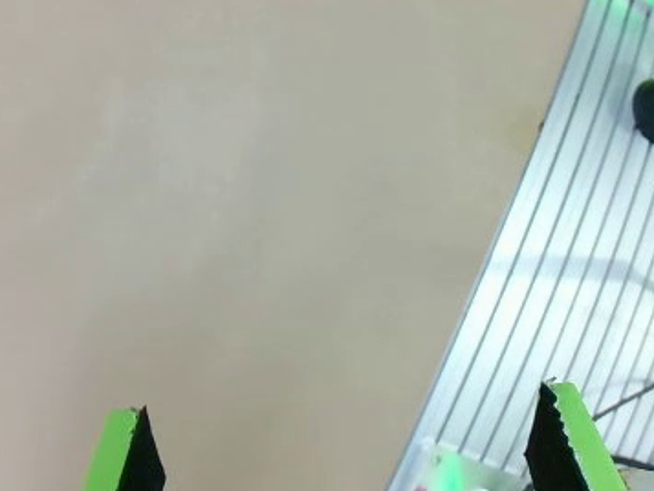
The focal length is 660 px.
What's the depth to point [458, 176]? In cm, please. about 51.6 centimetres
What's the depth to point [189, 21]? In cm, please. about 46.1 centimetres
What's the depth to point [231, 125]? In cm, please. about 46.9 centimetres
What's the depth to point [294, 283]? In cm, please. about 48.0 centimetres
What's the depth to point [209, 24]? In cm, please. about 46.5 centimetres
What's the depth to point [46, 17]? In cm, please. about 43.3 centimetres
